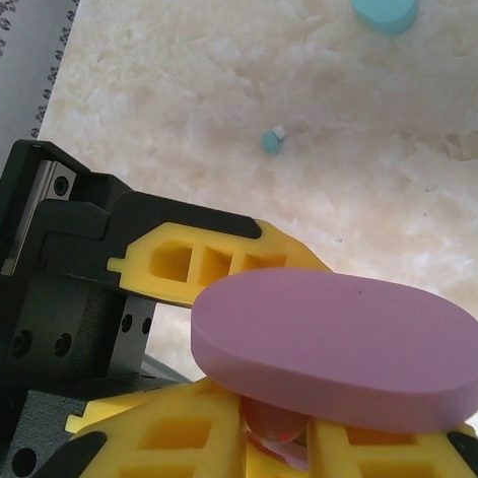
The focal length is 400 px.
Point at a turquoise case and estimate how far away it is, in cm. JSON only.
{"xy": [383, 6], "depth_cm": 32.2}
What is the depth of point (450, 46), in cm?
32.1
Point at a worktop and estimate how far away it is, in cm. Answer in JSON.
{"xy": [459, 194], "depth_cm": 30.7}
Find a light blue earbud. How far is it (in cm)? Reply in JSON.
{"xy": [273, 142], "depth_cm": 36.6}
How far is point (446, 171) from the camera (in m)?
0.313
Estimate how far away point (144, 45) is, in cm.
46.3
